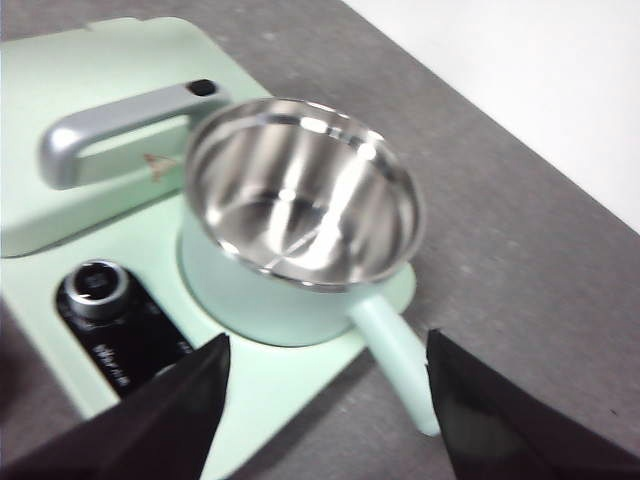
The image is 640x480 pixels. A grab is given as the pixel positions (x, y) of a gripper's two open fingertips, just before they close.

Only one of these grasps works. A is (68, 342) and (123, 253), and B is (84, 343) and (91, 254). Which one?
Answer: B

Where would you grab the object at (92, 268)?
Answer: [[99, 336], [111, 258]]

